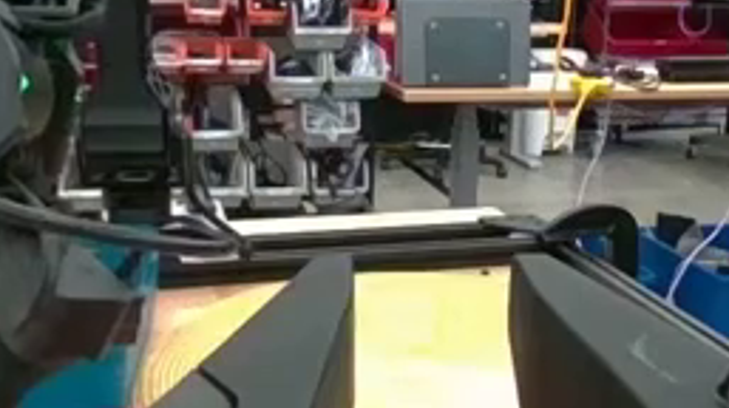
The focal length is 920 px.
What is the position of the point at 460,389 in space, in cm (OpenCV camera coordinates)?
(6.1, 11.7, 59.5)

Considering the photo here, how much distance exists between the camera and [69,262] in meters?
0.376

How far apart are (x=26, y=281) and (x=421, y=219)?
0.555 metres

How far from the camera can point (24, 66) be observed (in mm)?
342

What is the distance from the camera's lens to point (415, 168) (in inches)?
143.20

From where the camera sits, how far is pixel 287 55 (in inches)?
95.19

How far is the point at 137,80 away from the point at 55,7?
325 mm

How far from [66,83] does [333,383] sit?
1.113 feet

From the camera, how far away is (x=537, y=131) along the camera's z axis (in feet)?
11.899

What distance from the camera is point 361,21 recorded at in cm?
240.1

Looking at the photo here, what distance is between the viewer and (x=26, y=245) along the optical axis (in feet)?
1.219

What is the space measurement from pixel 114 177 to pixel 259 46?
1719 mm

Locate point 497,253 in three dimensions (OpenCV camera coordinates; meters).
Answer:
(0.118, 0.043, 0.825)

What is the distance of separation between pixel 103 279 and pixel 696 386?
349 mm

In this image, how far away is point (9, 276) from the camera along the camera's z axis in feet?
1.233

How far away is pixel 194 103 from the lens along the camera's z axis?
8.089ft

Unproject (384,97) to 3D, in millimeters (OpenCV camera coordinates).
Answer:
(53, -301, 2564)
